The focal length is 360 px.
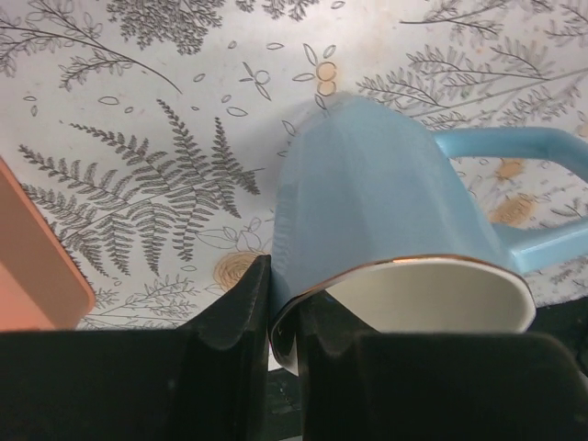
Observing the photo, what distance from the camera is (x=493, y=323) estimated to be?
0.119 metres

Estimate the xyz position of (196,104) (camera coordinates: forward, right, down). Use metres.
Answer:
(0.174, -0.044, -0.058)

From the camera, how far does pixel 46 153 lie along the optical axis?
176mm

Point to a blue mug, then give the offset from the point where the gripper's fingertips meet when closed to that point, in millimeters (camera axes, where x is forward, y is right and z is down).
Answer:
(367, 193), offset (-43, 25, -27)

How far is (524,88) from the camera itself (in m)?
0.196

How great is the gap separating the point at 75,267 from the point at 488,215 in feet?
0.880

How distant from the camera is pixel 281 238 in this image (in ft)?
0.394

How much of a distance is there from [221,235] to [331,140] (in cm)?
10.9

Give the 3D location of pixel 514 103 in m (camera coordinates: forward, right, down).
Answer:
(0.200, 0.128, -0.068)

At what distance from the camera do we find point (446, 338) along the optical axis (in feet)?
0.110

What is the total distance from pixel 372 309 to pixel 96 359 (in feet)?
0.409

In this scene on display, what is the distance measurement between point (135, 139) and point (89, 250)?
0.257 feet

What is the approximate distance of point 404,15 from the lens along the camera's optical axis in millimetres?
166

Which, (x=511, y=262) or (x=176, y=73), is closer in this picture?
(x=511, y=262)

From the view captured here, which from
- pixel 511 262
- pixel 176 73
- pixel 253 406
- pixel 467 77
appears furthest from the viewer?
pixel 467 77

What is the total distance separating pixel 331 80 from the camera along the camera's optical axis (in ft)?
0.582

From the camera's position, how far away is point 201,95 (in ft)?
0.565

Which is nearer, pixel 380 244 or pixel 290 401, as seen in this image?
pixel 380 244
